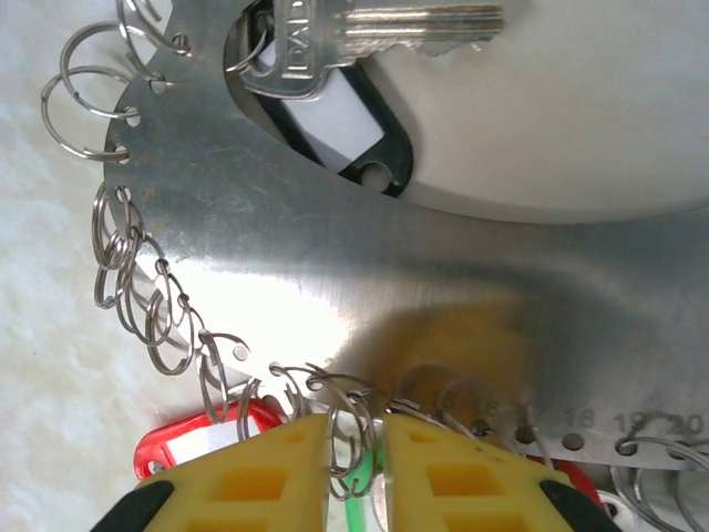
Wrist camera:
Work out how far the silver key at [377, 33] is from the camera's viewpoint. Measure in mm. Digits only.
Answer: 85
Report the depth value at the black tag at [343, 133]. Measure in mm. Digits only.
Answer: 94
how far is it the black tag at [343, 133] to the point at [302, 180]
Measure in mm. Digits only.
Answer: 13
How far off is the point at [493, 55] from whoever took this picture? Measure in mm. Digits only.
Answer: 84
From the camera, how far is the point at [627, 82]? Measure in mm. Digits only.
Answer: 79
Depth of the point at [335, 112] from the viewer? Measure in mm. Digits only.
Answer: 93
Tell me how far into the scene the point at [302, 180] sits, measured from the camera. Measure in mm. Digits only.
Answer: 95
what is distance of the point at [371, 216] to the camera
Measure in mm. Digits only.
Answer: 93
